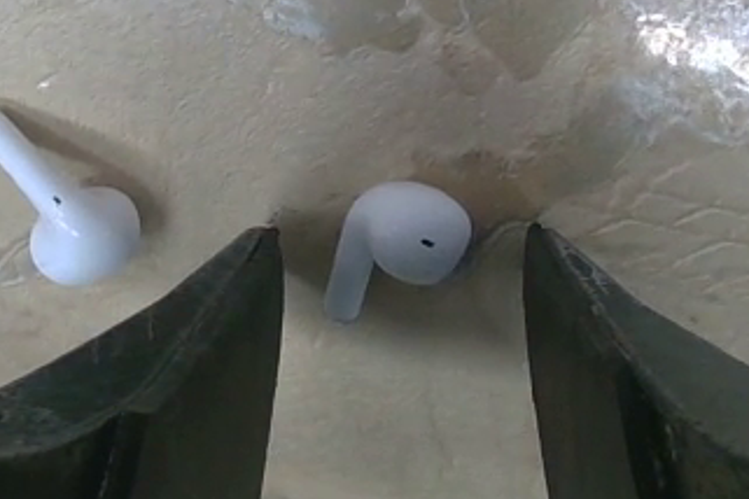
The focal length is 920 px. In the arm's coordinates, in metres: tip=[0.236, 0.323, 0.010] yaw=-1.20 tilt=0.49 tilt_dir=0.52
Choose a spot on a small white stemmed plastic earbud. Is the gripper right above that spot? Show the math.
Small white stemmed plastic earbud: pixel (409, 229)
Where the gripper would land: (402, 249)
Error right in the image ≈ 0.001 m
Error up in the image ≈ 0.004 m
Image right, in the arm's axes = (cos(yaw), sin(yaw)) = (cos(-1.20), sin(-1.20)) = (0.362, -0.932)
Image up, in the arm's axes = (-sin(yaw), cos(yaw)) = (0.932, 0.362)
Move = error right · image right + error up · image up = 0.001 · (0.362, -0.932) + 0.004 · (0.932, 0.362) = (0.004, 0.001) m
New position = tip + move = (0.236, 0.323) + (0.004, 0.001) = (0.240, 0.324) m
Length of the move = √(0.004² + 0.001²) = 0.004 m
Lined up (within 0.02 m)? 0.004 < 0.02, so yes
